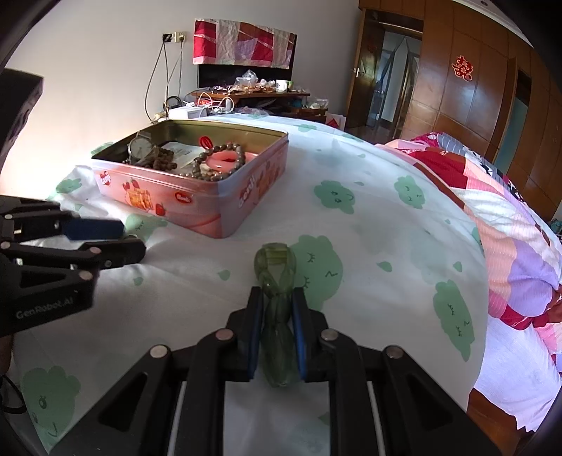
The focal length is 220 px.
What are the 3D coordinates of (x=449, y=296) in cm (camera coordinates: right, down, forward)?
(13.9, 4.6, 12.5)

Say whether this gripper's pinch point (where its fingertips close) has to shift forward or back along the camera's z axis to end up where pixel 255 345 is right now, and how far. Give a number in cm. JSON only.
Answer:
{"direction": "back", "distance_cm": 5.3}

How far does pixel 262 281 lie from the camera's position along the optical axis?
12.3 centimetres

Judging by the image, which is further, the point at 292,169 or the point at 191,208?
the point at 292,169

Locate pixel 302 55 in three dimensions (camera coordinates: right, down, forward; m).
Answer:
(0.277, -1.832, 1.549)

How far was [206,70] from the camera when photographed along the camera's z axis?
1.074 meters

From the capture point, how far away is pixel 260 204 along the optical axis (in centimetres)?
19.9

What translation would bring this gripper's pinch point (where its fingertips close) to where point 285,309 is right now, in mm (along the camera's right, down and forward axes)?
(5, 0, -22)

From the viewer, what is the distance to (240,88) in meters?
1.175

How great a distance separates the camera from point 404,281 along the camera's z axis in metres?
0.140

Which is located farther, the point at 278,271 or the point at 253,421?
the point at 278,271

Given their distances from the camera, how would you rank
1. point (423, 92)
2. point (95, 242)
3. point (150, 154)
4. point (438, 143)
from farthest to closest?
1. point (423, 92)
2. point (438, 143)
3. point (150, 154)
4. point (95, 242)

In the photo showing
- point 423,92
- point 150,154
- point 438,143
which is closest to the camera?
point 150,154

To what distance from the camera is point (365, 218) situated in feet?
0.635

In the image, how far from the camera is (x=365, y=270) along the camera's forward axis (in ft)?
0.482

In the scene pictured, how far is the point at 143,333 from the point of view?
0.326ft

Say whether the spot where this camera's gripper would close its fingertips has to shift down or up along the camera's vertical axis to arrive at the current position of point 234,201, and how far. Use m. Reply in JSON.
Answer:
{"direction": "up", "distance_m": 0.063}

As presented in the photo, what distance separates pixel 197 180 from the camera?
0.132 m

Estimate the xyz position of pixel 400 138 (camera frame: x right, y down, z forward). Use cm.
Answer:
(176.8, -141.0, 241.3)

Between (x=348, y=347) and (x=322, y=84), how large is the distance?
2746 mm

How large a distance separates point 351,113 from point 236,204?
3384 millimetres

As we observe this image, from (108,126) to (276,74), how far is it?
4.540 feet

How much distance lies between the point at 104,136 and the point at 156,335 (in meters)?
1.538

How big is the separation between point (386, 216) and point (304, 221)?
0.090 m

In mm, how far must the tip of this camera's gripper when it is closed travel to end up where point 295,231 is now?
63

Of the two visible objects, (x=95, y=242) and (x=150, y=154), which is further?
(x=150, y=154)
